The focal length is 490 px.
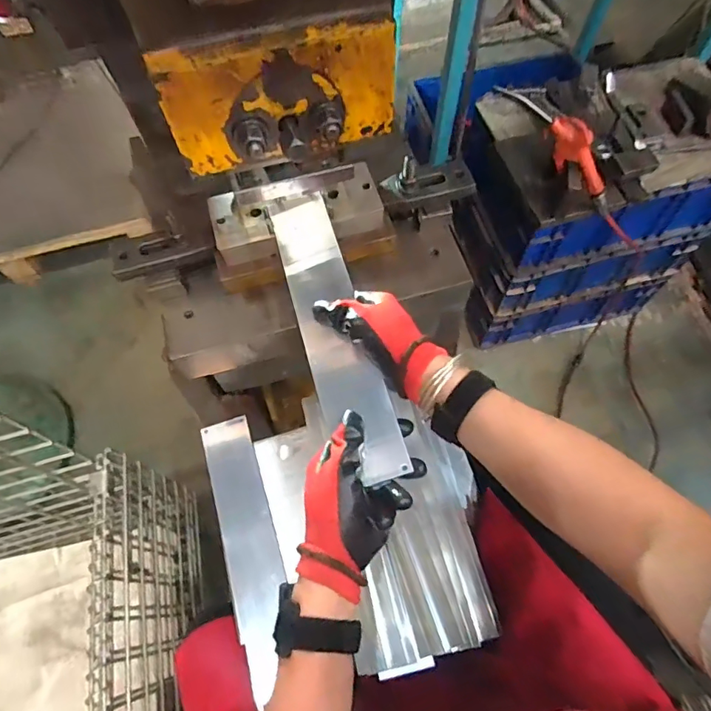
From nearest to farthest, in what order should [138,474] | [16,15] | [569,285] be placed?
[16,15]
[138,474]
[569,285]

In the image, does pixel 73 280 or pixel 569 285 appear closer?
pixel 569 285

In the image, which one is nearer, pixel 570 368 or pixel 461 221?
pixel 461 221

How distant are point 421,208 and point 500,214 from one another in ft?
1.61

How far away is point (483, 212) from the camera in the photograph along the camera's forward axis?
1.04 meters

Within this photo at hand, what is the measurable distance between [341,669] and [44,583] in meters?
0.83

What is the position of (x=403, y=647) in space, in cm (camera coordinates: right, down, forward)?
(5.1, 31.1, 52.2)

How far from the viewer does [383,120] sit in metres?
0.39

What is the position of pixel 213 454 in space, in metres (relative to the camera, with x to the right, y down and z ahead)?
(-0.183, 0.127, 0.631)

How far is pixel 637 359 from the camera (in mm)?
1276

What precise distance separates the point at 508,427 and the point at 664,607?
146 mm

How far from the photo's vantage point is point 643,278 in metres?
1.15

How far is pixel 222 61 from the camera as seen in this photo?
0.32 m

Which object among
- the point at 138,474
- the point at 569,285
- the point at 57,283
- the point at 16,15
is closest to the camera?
the point at 16,15

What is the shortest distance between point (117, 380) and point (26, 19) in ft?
3.33

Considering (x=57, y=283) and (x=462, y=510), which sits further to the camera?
(x=57, y=283)

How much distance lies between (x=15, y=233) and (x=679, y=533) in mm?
1554

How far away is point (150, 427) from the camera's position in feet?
4.53

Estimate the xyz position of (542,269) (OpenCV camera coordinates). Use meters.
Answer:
(0.381, -0.176, 1.002)

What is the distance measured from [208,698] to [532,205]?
2.711ft

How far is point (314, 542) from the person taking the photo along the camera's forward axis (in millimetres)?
385

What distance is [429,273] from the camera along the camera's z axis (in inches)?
23.85

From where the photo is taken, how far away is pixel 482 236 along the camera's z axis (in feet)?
3.51
